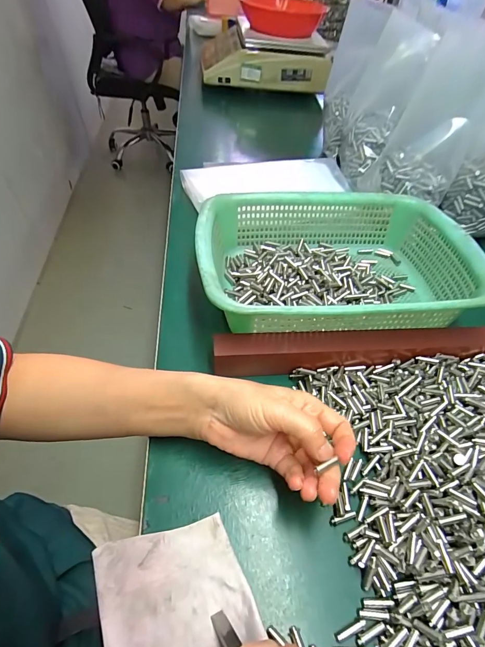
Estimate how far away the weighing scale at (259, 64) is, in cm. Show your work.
Opposite edges: (200, 54), (331, 65)
Physical size ≈ 36.4 cm
Size in pixels = √((331 - 200)² + (65 - 54)²) = 131 px
Focal length ≈ 340 px
Distance from the camera = focal length · physical size / size in pixels = 340 · 36.4 / 131 = 94.5 cm
